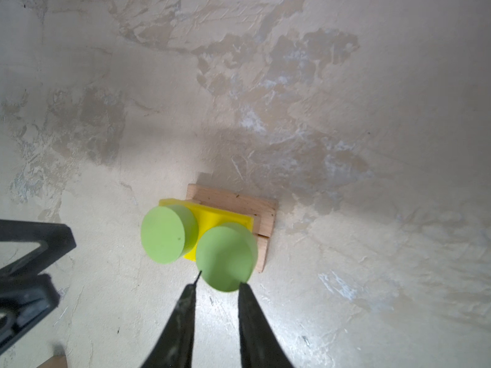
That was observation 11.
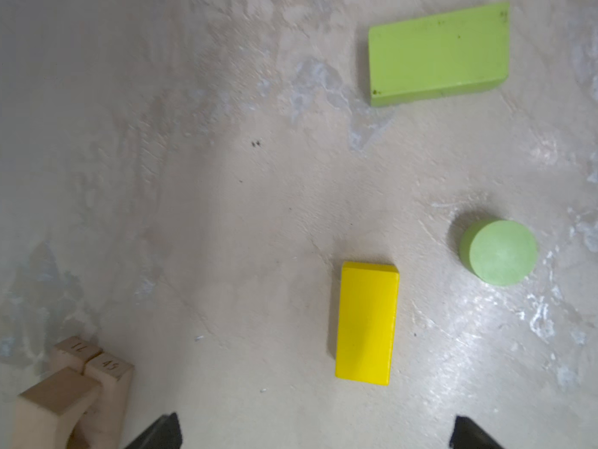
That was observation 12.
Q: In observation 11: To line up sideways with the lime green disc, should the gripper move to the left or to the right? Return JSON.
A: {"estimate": "left"}
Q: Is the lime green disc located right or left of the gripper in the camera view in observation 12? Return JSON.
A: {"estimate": "right"}
